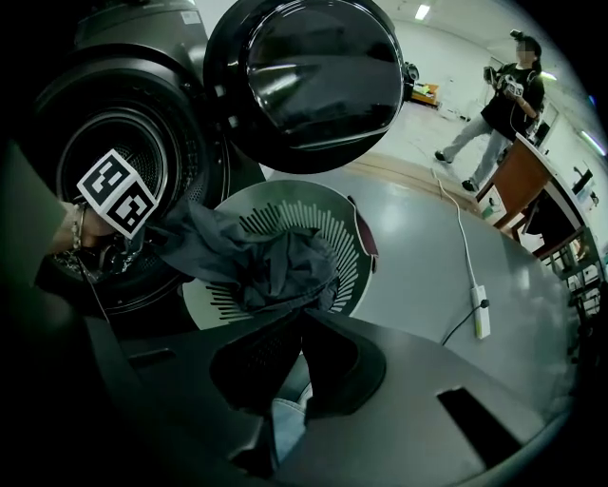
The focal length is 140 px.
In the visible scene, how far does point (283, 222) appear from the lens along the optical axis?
419 millimetres

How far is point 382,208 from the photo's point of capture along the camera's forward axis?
55.6 centimetres

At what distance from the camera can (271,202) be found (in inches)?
13.76

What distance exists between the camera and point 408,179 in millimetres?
773

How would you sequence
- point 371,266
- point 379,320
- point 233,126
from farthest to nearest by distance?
1. point 379,320
2. point 233,126
3. point 371,266

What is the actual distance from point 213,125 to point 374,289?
0.591 meters

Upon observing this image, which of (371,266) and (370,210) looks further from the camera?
(370,210)

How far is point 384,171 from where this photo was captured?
0.832 metres

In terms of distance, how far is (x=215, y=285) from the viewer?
0.977 ft

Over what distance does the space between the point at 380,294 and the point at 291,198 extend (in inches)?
15.08

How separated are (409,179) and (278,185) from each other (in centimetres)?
93.4

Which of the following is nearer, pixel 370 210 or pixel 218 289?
pixel 218 289

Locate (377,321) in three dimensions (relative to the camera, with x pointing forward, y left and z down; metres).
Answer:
(0.357, -0.217, 0.236)

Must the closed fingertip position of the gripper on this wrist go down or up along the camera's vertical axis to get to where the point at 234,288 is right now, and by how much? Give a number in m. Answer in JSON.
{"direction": "down", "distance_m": 0.069}

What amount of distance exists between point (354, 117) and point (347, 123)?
2.6 cm

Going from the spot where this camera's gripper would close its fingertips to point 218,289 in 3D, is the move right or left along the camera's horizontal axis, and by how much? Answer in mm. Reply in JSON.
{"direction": "left", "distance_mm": 192}

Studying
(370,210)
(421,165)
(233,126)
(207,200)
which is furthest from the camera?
(421,165)

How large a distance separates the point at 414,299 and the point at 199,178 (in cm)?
69.3

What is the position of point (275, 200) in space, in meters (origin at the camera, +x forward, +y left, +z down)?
(0.344, 0.067, -0.101)

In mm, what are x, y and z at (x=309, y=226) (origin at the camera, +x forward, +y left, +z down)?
(414, -18, -41)

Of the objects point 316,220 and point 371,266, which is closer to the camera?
point 371,266

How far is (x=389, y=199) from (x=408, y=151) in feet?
3.880

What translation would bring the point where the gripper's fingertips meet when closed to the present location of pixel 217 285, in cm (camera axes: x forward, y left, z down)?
(19.6, 19.7, 5.4)

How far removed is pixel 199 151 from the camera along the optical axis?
0.250 metres

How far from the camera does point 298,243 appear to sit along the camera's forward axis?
36.1cm

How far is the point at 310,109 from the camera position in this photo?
0.726ft

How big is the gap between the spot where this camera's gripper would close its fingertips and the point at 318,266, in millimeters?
235
